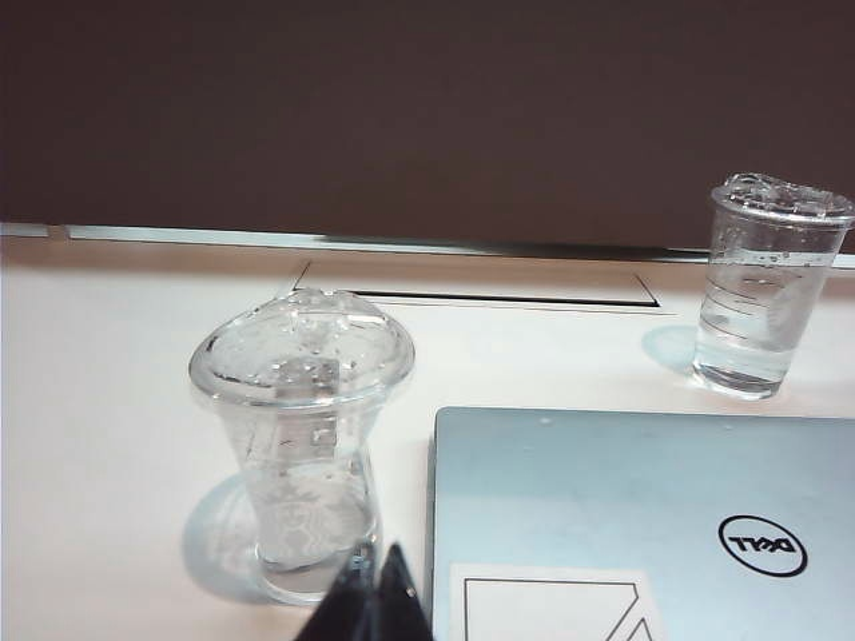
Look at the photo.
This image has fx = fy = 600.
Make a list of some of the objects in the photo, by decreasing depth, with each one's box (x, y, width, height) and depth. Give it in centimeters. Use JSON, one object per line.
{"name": "clear plastic cup", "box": [693, 174, 162, 225], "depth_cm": 40.6}
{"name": "silver laptop", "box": [430, 407, 425, 234], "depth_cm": 31.0}
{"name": "clear plastic cup", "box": [190, 290, 224, 315], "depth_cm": 23.5}

